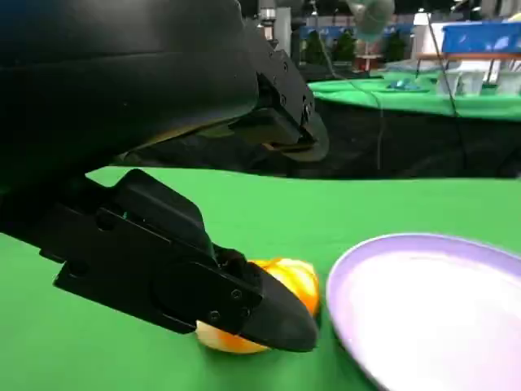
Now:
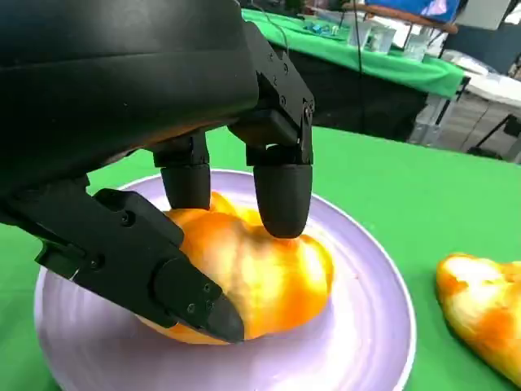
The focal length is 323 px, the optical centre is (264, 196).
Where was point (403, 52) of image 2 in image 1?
[496, 89]
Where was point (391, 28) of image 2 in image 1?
[479, 72]
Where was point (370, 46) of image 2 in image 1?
[460, 91]
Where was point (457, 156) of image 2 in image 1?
out of view
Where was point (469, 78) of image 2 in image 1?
out of view
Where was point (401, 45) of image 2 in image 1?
[492, 83]
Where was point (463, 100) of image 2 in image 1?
out of view
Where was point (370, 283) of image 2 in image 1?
out of view
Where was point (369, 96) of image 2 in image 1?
[468, 137]
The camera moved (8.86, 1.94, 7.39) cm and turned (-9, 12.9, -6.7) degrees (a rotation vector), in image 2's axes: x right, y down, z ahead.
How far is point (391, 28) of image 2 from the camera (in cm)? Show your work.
In image 1: (479, 72)
Lens distortion: small
Without the rotation = (479, 72) rotated by (9, -12.9, 6.7) degrees = (411, 50)
Parallax in y = 50 − 28 = 22 px
Pixels from centre = 50 − 196 = -146 px
Depth = (focal length × move down − pixels from centre × move ahead) / parallax = (323 × 1.94 − (-146) × 7.39) / 22 = (626.62 − (-1078.94)) / 22 = 1705.56 / 22 = 77.5 cm
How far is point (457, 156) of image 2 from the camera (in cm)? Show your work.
In image 1: out of view, so can't triangulate
Depth ≈ 48.9 cm
